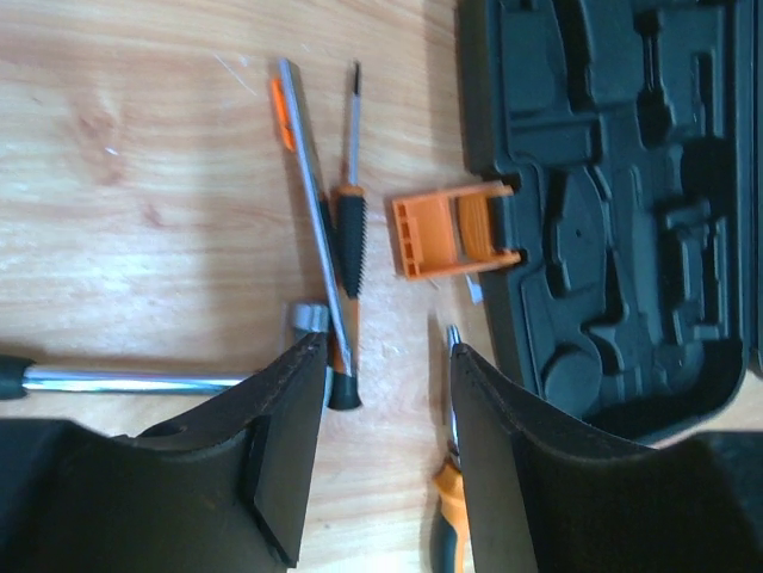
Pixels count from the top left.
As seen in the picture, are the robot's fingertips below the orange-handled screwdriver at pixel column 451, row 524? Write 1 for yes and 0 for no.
0
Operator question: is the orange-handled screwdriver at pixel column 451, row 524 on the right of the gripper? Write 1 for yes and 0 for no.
1
